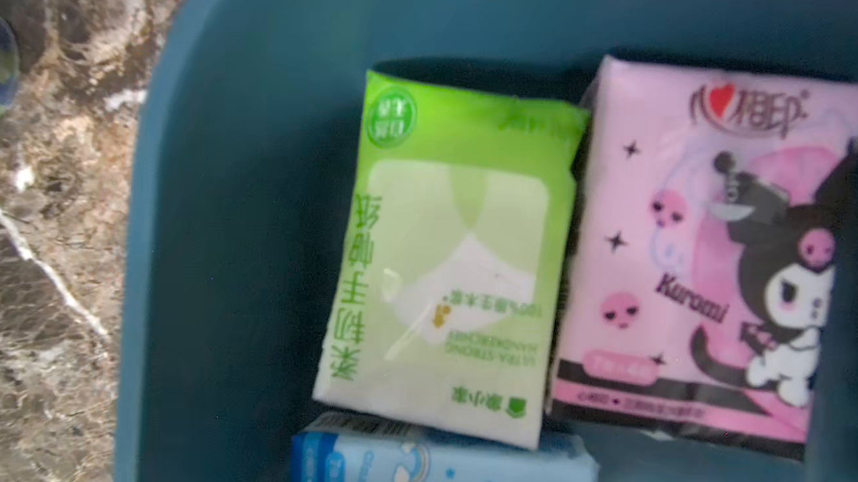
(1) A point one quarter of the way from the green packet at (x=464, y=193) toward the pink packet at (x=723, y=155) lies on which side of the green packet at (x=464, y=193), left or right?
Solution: right
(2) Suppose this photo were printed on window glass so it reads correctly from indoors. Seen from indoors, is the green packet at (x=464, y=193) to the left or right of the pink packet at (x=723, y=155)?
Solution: left
